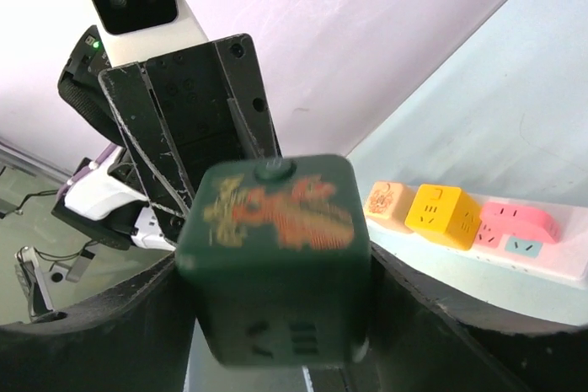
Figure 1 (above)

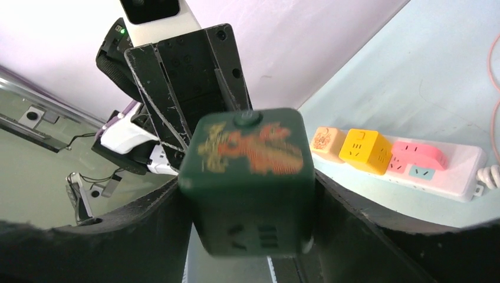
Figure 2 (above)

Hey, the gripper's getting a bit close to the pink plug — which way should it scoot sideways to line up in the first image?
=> right
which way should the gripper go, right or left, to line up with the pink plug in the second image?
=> right
